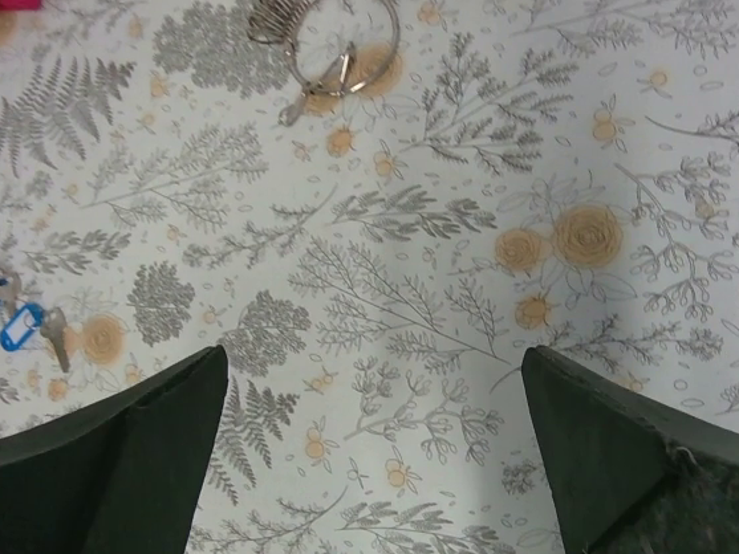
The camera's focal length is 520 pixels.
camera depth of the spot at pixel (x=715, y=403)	27.9 centimetres
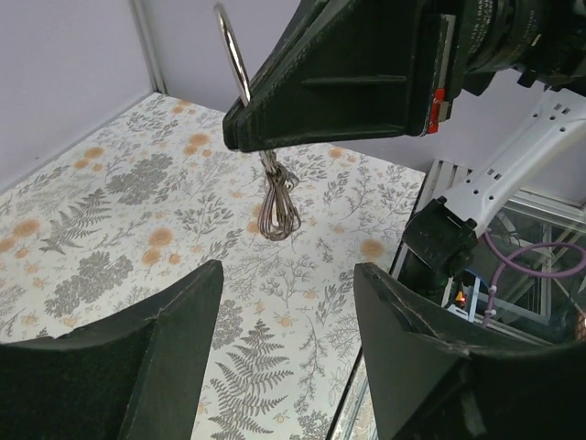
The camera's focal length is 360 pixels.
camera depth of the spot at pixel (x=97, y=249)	58.1 centimetres
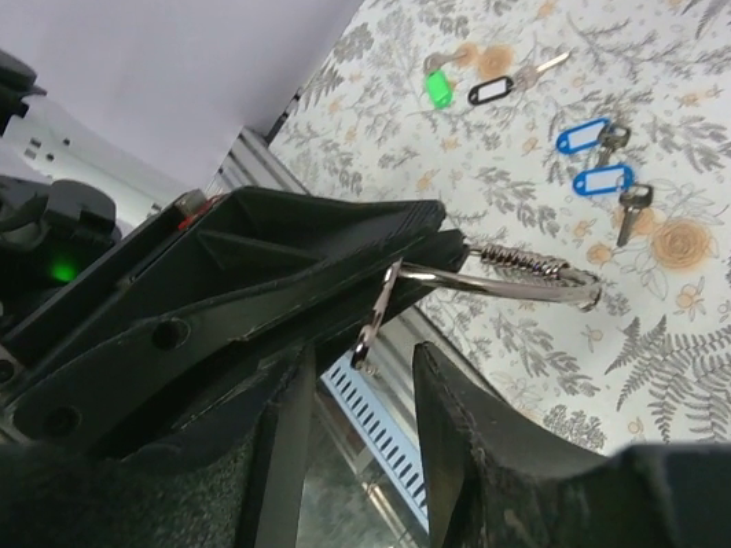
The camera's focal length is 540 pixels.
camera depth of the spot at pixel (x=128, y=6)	62.6 centimetres
